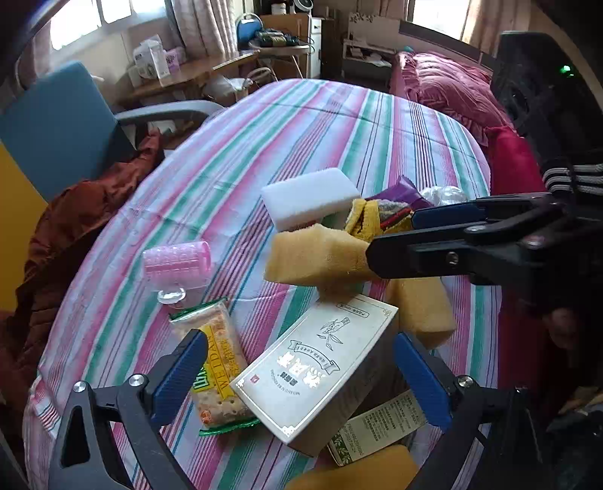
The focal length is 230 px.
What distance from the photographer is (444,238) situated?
0.075 m

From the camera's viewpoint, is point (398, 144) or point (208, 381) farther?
point (398, 144)

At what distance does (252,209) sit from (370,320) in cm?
18.6

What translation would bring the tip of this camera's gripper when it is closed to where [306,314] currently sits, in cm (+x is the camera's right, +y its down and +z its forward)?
(0.5, -0.2, 1.6)

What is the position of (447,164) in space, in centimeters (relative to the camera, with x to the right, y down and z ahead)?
(24.8, -16.6, 30.5)

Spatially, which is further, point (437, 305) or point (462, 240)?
point (437, 305)

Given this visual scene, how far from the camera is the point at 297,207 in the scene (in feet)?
0.758

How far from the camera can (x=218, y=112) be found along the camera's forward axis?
1.498 feet

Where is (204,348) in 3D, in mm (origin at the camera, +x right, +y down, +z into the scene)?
(-49, 44, 106)

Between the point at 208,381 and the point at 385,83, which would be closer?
the point at 208,381

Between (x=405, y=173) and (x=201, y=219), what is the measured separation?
28.1 cm

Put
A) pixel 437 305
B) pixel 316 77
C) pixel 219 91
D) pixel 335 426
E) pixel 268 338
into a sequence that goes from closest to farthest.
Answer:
pixel 335 426 → pixel 437 305 → pixel 268 338 → pixel 219 91 → pixel 316 77

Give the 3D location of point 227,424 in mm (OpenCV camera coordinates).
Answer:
(-55, 122, 139)

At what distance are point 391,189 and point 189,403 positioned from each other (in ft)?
0.956

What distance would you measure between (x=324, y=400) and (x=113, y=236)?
0.324 meters

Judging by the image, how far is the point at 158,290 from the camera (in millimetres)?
189

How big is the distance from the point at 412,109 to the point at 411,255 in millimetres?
547

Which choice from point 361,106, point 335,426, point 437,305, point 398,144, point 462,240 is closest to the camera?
point 462,240

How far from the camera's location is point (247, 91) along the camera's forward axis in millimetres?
833

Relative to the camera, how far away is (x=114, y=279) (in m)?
0.211

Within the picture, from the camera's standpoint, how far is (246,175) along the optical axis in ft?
0.938

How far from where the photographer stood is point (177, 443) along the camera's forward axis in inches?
5.27

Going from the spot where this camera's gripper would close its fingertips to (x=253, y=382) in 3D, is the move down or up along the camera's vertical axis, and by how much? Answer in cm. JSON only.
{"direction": "down", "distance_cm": 3.4}

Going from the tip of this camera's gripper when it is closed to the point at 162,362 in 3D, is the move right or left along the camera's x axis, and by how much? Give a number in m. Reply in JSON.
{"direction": "left", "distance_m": 0.057}

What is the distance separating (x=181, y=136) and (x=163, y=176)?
1099mm

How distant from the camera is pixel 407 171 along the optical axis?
11.45 inches

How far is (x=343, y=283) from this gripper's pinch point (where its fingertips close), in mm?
41
